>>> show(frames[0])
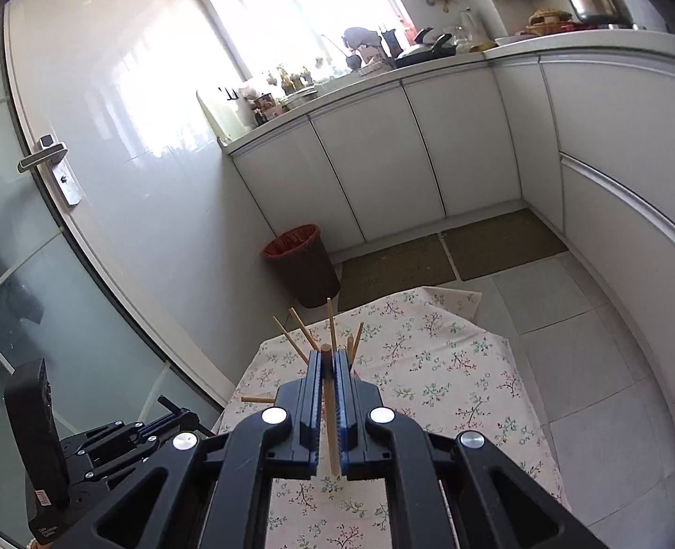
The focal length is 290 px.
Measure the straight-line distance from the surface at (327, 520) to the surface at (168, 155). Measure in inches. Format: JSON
{"estimate_in": 42.2}
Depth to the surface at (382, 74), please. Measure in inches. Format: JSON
{"estimate_in": 36.0}
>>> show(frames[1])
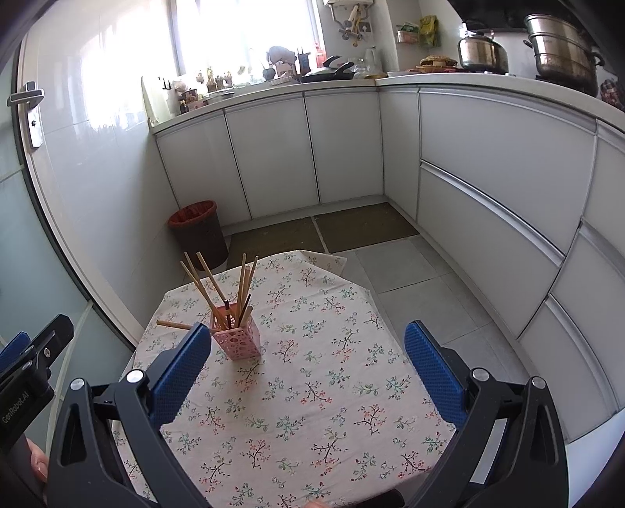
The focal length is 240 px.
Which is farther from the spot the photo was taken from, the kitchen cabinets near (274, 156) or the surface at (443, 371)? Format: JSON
{"estimate": "kitchen cabinets near (274, 156)"}
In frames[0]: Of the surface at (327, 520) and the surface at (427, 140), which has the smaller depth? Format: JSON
{"estimate": "surface at (327, 520)"}
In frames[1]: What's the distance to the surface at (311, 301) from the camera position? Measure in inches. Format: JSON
{"estimate_in": 22.3}
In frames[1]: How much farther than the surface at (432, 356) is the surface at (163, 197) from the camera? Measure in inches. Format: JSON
{"estimate_in": 37.7}
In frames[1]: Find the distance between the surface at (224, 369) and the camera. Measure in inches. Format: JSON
{"estimate_in": 17.5}
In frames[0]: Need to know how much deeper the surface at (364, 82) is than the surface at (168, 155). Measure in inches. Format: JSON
{"estimate_in": 5.5}
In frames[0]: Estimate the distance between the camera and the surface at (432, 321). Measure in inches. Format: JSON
{"estimate_in": 22.4}
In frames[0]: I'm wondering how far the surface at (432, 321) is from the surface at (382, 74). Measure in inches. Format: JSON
{"estimate_in": 36.9}
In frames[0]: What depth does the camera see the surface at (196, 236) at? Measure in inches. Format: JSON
{"estimate_in": 34.1}
